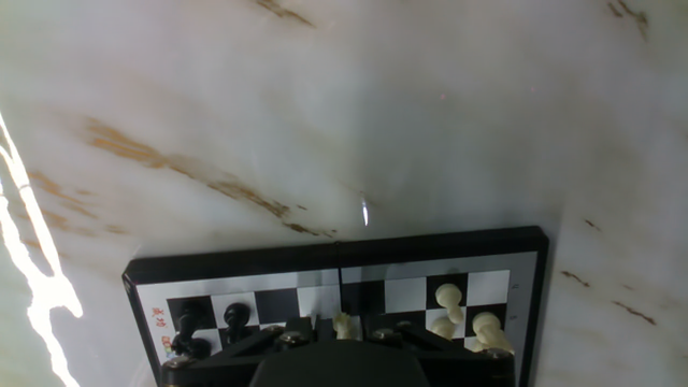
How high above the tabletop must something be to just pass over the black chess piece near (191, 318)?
About 1.0 in.
